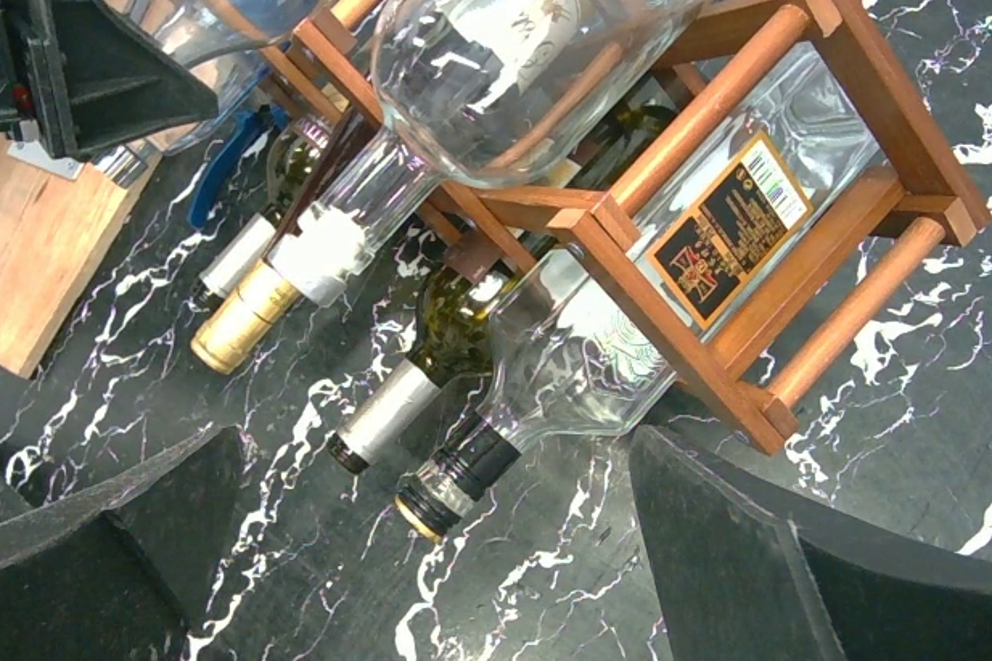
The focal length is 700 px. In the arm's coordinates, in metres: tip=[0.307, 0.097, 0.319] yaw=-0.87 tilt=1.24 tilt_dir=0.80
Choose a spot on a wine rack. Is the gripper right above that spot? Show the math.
Wine rack: pixel (912, 200)
Spot straight below the gripper: (574, 544)
Gap right in the picture ≈ 0.160 m
Gap up in the picture ≈ 0.116 m
Picture right, in the arm's axes = (cos(yaw), sin(yaw)) = (cos(-0.87), sin(-0.87)) = (0.645, -0.764)
Picture up, in the arm's axes = (-sin(yaw), cos(yaw)) = (0.764, 0.645)
Move = gap right * picture right + gap up * picture up = 0.160 * (0.645, -0.764) + 0.116 * (0.764, 0.645) = (0.192, -0.047) m
Target = tip + move = (0.307, 0.097) + (0.192, -0.047) = (0.499, 0.050) m
Length of the move = sqrt(0.192^2 + (-0.047)^2) = 0.198 m
Lined up (within 0.02 m)? 0.198 >= 0.02, so no
